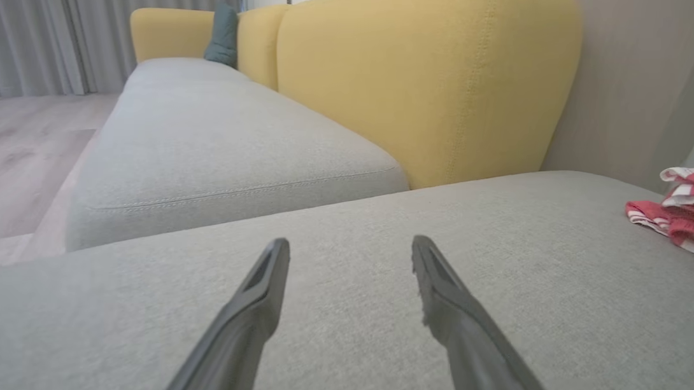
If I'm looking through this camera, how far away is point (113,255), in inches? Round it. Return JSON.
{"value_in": 10}
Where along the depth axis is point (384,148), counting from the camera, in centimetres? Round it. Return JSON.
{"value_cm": 74}
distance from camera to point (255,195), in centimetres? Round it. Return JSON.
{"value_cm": 47}
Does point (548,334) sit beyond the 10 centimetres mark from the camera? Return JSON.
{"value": true}
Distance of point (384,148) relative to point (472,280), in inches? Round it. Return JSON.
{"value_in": 21}
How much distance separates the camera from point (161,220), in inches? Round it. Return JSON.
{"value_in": 16}
